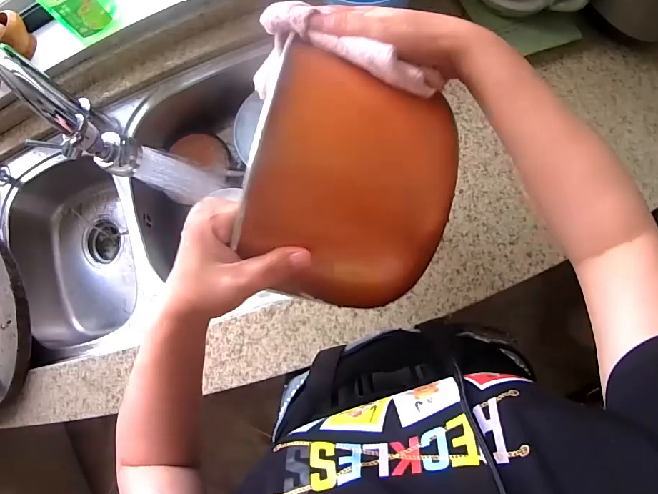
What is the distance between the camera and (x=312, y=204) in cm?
28.9

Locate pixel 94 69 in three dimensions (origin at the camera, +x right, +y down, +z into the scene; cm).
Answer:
(-43.4, -30.5, 67.4)

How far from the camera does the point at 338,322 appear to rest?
2.035 feet

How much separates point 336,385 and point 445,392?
163 millimetres

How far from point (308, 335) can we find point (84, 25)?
615mm

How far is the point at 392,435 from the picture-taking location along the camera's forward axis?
0.914 feet

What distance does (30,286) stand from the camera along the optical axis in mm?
711

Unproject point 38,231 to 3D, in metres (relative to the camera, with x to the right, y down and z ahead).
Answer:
(-0.611, -0.005, 0.785)

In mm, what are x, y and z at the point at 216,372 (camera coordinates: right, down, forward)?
(-165, 190, 624)

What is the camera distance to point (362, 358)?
46.3 cm

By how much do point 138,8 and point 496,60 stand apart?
0.619 m

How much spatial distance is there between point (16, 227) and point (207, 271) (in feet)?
2.360

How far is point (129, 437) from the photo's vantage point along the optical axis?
0.343 meters

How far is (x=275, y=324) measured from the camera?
0.625 m

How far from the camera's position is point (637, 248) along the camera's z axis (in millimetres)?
258

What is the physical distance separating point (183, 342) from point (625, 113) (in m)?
0.739

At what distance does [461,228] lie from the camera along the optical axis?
614mm
